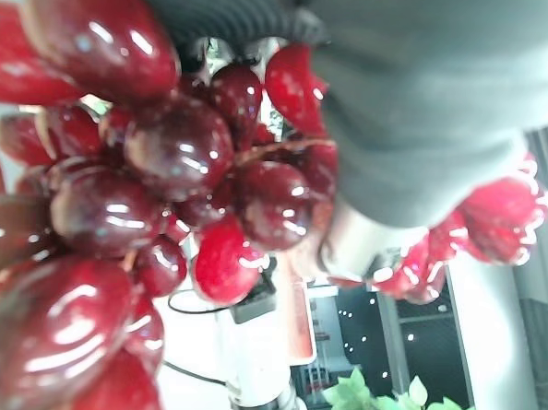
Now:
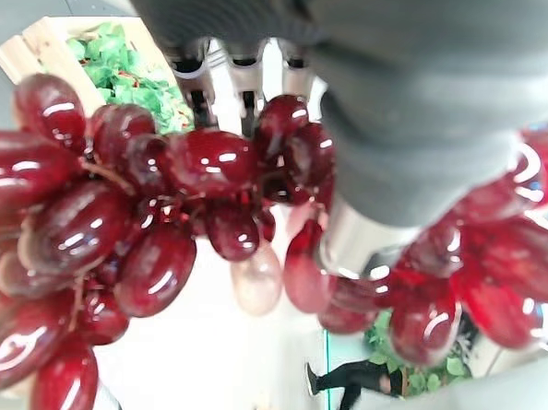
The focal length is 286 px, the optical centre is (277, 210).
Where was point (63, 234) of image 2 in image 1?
moved
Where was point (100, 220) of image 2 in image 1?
moved
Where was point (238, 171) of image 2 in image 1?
moved
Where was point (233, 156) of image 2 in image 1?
moved
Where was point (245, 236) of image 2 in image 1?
moved
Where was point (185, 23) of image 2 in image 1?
on the gripper
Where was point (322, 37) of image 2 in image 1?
on the gripper
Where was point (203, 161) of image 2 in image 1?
moved
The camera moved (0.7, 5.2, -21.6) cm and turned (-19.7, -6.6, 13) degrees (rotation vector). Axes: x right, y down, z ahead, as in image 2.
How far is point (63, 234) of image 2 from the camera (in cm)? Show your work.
Same point in image 1: it moved, so can't triangulate
Depth ≈ 7.9 cm
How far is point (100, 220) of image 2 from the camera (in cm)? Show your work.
Same point in image 1: it moved, so can't triangulate
Depth ≈ 8.5 cm
